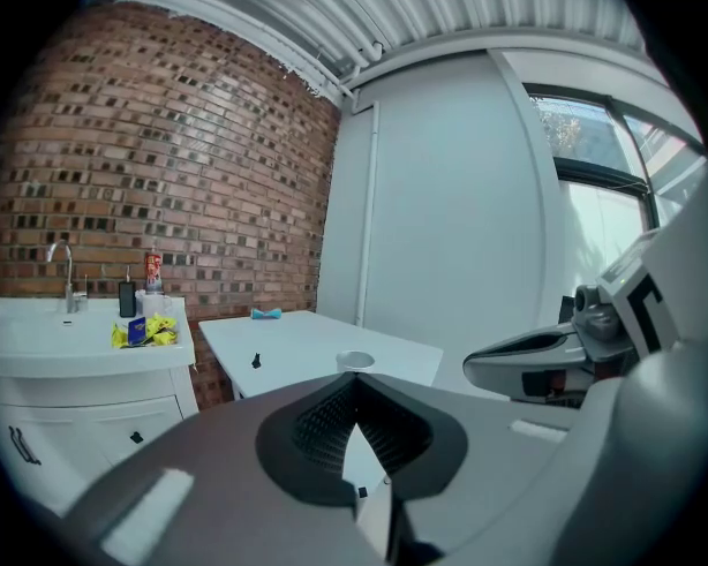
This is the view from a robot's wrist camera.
[request] What's the z-distance of pixel (x=355, y=175) from the camera?
[reply] about 111.5 centimetres
[request] From this vantage point, how far off is pixel (x=477, y=172)?
[reply] about 67.8 centimetres
[request] Answer this for the image: pixel (x=422, y=221) closer to the camera than pixel (x=359, y=266)? Reply YES or NO.
[reply] YES
[request] If you measured from the camera, would pixel (x=239, y=148) or pixel (x=344, y=146) be closer?
[reply] pixel (x=239, y=148)
[request] If I drew a straight line from pixel (x=477, y=172) to pixel (x=231, y=173), how long would it be?
[reply] about 124.9 centimetres
[request] What's the distance from my viewpoint to pixel (x=231, y=173)?
[reply] about 70.1 centimetres
